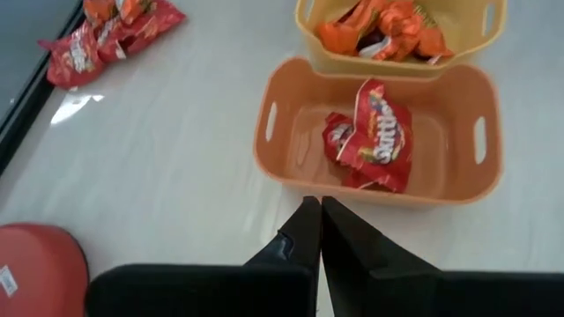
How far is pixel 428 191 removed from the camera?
0.729ft

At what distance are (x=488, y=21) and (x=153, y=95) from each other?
320 mm

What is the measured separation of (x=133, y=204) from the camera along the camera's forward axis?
0.267 meters

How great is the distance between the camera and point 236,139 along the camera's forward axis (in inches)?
10.74

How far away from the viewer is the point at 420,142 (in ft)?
0.778

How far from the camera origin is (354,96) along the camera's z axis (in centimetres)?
24.4

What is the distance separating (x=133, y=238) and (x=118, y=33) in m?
0.232

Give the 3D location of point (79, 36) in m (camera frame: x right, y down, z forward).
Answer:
(-0.237, -0.145, 0.327)

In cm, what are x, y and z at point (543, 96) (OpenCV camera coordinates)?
(21.7, -5.5, 23.7)

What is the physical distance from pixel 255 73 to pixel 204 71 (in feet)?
0.193

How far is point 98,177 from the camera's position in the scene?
285 mm

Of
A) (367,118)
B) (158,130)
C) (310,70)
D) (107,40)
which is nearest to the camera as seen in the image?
(367,118)

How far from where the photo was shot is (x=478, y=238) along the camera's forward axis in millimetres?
207

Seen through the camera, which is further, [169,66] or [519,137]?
[169,66]

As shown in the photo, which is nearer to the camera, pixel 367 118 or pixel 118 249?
pixel 367 118

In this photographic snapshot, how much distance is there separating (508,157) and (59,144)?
0.432 metres

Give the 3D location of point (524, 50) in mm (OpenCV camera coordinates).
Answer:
(216, -100, 254)

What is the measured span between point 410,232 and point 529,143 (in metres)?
0.121

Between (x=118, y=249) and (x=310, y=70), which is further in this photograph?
(x=118, y=249)

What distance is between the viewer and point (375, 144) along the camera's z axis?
0.673ft

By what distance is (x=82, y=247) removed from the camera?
25.9 cm

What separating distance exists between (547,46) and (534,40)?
0.011 metres

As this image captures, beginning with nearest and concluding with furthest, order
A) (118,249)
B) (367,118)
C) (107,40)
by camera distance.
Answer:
(367,118) → (118,249) → (107,40)
